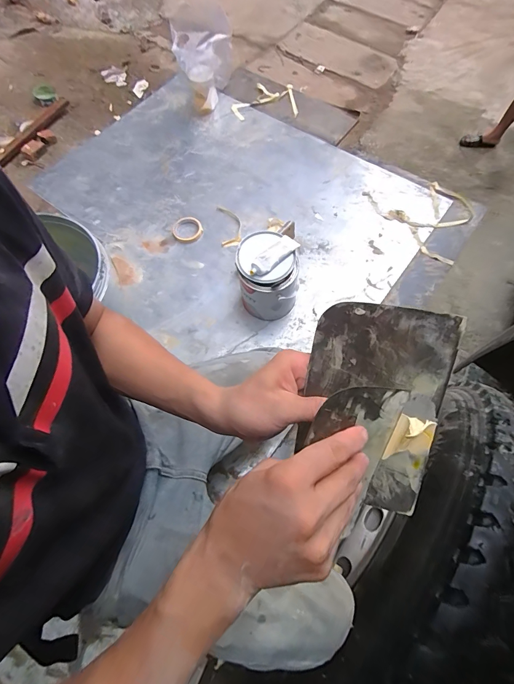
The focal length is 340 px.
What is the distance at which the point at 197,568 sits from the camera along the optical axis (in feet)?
0.803

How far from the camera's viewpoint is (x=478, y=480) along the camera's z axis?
594mm

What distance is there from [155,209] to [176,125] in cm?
34.2

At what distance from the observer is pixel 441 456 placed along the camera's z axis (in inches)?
27.40

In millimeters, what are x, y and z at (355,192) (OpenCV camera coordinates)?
(322, -491, 1125)

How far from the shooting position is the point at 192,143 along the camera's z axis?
121.5 centimetres

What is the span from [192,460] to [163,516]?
0.089 m

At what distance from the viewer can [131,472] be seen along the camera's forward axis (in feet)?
1.525

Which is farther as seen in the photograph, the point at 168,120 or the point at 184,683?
the point at 168,120

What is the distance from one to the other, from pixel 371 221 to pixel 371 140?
5.257 ft

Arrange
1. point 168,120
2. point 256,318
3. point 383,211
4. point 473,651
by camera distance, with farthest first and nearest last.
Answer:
point 168,120, point 383,211, point 256,318, point 473,651

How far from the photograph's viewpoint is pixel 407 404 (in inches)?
11.89

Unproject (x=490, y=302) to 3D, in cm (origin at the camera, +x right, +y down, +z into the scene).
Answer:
(123.7, -21.0, 181.8)

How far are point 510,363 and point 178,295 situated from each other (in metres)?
1.031

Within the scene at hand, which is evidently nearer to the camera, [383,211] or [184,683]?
[184,683]

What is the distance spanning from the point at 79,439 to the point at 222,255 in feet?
2.684

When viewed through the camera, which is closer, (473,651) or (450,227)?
(473,651)

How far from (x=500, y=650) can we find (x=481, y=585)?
71mm

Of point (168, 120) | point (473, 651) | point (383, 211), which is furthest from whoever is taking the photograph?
point (168, 120)

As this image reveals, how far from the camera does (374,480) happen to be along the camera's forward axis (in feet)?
1.054

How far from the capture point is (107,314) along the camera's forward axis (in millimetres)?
411

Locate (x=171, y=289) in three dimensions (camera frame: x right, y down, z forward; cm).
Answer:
(-25.4, -15.6, 101.6)

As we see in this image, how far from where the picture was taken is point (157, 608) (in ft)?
0.798
